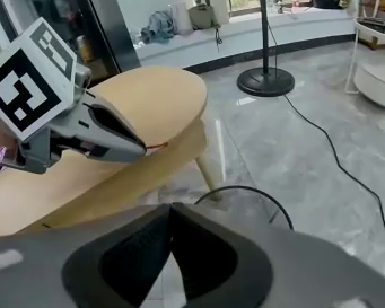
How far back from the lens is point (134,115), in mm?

365 mm

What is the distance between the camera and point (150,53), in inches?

47.3 in

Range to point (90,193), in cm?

26.1 cm

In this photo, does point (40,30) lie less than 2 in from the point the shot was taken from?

No

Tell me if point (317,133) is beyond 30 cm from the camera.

Yes

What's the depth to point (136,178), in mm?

321 mm

